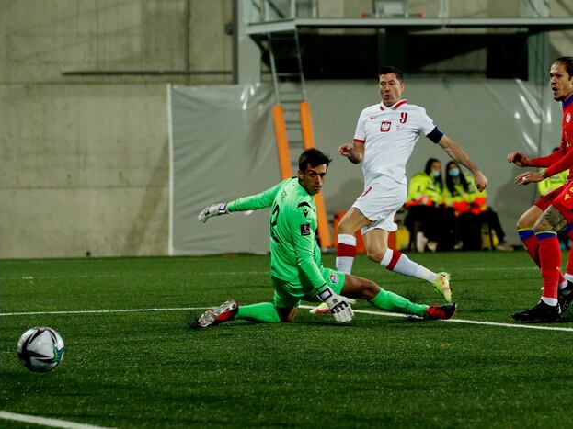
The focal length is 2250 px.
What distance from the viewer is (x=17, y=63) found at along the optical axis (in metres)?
41.0

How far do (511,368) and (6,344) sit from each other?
3.86 metres

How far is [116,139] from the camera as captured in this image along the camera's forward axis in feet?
135

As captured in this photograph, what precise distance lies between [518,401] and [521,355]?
283 cm

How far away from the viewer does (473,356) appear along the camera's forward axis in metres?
12.2

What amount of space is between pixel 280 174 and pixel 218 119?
1.44 m

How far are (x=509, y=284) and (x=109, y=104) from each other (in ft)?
62.2

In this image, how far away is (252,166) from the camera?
39.1m

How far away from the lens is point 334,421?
8.69 metres

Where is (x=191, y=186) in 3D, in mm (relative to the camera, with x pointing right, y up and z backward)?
(-1632, 491, -38818)

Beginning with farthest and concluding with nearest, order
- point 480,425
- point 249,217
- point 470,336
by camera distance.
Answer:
point 249,217 → point 470,336 → point 480,425

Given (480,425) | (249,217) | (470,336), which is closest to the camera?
(480,425)

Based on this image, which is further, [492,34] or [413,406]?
[492,34]

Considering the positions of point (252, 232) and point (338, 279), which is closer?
point (338, 279)

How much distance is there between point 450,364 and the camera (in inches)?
460

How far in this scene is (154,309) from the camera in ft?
61.7

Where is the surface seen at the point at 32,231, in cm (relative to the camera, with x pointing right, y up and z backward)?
(-460, -30, -4083)

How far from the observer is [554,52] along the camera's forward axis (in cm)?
4161

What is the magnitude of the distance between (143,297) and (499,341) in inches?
326

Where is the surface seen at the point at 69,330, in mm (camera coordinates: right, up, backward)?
(-1498, -800, -15552)

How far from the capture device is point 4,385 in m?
10.6

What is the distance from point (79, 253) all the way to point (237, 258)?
5375 mm

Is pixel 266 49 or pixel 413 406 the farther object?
pixel 266 49
